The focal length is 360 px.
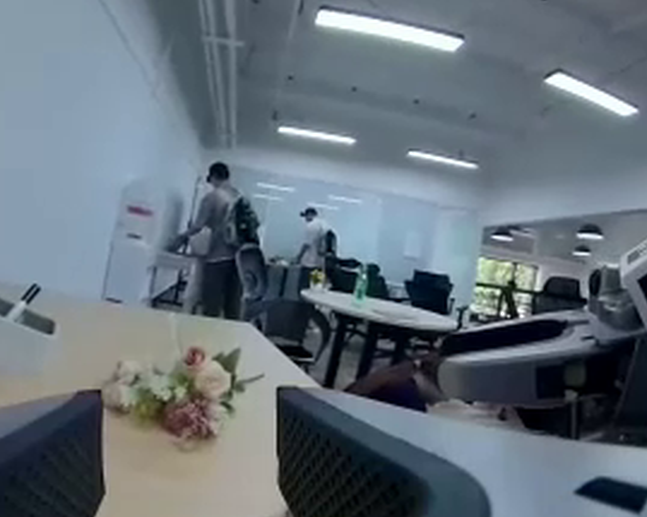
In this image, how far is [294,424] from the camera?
95mm

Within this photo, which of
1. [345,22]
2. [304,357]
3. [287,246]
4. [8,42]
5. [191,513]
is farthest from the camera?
[287,246]

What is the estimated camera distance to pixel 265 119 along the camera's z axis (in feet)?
16.56

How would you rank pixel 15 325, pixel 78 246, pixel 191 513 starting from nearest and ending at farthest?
pixel 191 513 < pixel 15 325 < pixel 78 246

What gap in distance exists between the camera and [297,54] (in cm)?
454.2

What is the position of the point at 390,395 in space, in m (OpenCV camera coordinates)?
(0.275, 0.529, 1.453)

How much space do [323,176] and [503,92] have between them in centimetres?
287.8

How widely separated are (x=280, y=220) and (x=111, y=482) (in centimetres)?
481.6

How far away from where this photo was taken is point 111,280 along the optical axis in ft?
8.20

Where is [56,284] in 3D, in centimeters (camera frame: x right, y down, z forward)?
(-143.3, 18.7, 163.2)

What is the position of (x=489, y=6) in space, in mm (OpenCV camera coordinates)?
(1909, -2505, 3378)

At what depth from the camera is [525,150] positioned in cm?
575.9

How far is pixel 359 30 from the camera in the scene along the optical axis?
2.80 meters

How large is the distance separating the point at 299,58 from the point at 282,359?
15.968ft

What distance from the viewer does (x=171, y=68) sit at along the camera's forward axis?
317.1 centimetres

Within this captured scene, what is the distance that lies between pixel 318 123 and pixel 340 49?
113.2cm

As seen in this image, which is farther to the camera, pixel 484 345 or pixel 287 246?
pixel 287 246

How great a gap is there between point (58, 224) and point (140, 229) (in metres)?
1.05

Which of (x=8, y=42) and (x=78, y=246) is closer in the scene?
(x=8, y=42)

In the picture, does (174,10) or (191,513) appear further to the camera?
(174,10)

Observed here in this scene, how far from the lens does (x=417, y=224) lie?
5352 mm

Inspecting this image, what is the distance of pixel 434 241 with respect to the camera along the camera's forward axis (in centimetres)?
537.9

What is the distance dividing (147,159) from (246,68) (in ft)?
9.55
